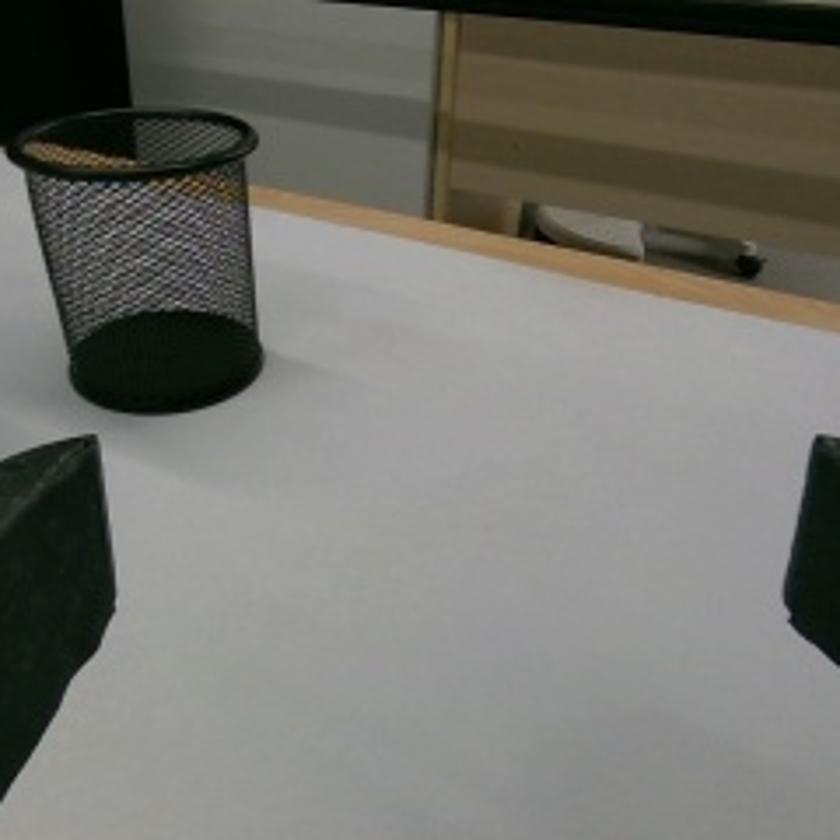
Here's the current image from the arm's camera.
The distance from the camera to the pen cup is 247 millimetres.
The true length of the pen cup, not its pixel size, is 127 millimetres.
The pen cup measures 74 millimetres across.
